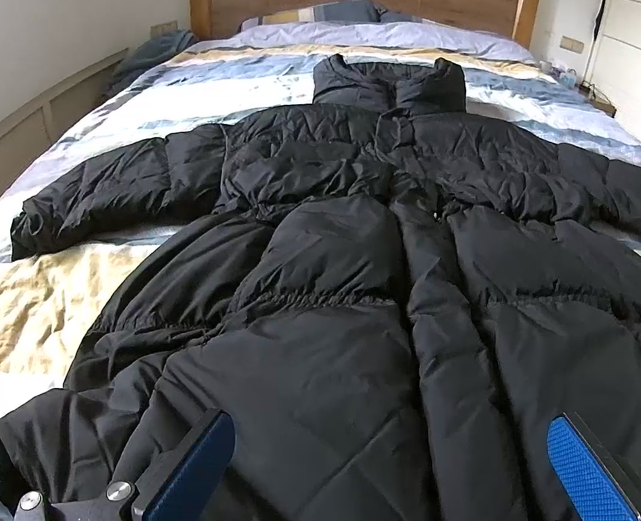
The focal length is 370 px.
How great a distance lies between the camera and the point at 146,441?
14.4 centimetres

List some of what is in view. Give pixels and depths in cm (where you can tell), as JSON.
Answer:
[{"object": "striped bed", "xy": [25, 294]}, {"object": "long black puffer coat", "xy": [384, 318], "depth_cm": 20.7}]

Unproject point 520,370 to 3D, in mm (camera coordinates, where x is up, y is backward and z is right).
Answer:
(-58, -172, 107)

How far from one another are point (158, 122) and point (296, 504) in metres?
0.813

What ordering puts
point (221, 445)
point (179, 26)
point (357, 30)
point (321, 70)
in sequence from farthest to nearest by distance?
point (179, 26), point (357, 30), point (321, 70), point (221, 445)

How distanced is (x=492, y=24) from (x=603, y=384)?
2.116m

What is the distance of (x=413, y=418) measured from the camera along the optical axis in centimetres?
15.5

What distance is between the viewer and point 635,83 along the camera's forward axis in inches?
50.49

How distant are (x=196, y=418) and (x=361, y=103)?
0.577 m

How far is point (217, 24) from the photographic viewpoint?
165.5 centimetres

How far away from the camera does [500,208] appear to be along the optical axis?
0.345 metres

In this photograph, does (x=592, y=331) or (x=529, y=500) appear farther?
(x=592, y=331)

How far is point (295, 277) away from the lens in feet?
0.845

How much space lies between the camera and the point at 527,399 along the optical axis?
6.24 inches

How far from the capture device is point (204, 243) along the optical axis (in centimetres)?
31.2

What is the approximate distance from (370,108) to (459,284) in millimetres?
452

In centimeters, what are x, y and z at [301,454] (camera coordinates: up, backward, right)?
(-8.1, -14.2, -1.1)

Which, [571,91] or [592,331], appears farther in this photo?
[571,91]
